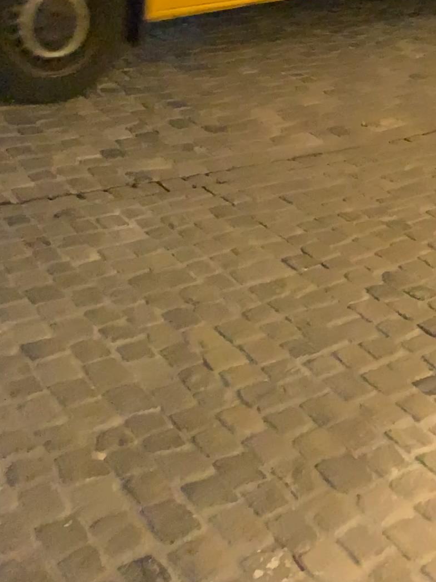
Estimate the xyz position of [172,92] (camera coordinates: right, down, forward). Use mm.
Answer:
(-208, -910, 4042)

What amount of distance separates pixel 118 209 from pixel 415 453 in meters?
1.39

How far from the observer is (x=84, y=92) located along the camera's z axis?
388 cm

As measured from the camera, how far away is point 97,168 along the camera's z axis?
10.7 ft

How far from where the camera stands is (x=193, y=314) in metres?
2.42

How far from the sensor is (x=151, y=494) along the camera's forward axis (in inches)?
70.7

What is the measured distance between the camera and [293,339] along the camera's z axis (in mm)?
2356

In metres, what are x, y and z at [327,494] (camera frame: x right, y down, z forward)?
(0.22, 0.42, 1.86)

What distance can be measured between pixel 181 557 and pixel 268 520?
21cm

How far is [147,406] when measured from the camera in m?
2.05

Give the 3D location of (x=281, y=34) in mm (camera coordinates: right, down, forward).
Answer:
(355, -1442, 4970)

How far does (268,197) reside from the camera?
10.5ft

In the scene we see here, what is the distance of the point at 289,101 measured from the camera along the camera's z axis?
163 inches

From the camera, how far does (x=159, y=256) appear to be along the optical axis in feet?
8.88
